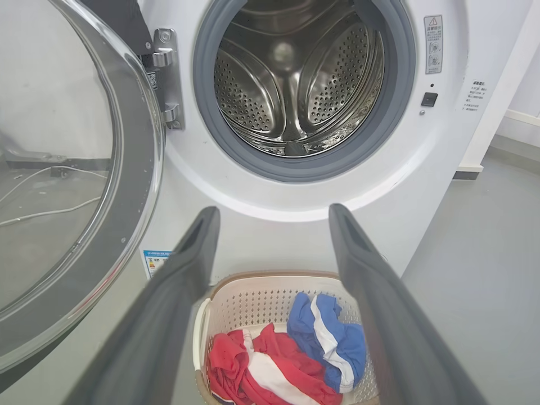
I want to know how far the spot at (59, 370) is from the spot at (320, 301). [cm] No need to be exact.
Answer:
Straight line: 50cm.
depth from camera for the spot at (291, 102)
[cm] No need to be exact.
Answer:
I'd estimate 80cm.
Camera distance of the spot at (329, 330), in cm? No need to be exact.
Answer:
46cm, roughly.
Tell me the distance from the camera to the spot at (320, 301). [cm] No need to be exact.
Answer:
52cm.
Report the depth value at the spot at (203, 174). [cm] No need to be exact.
Answer:
About 50cm from the camera.
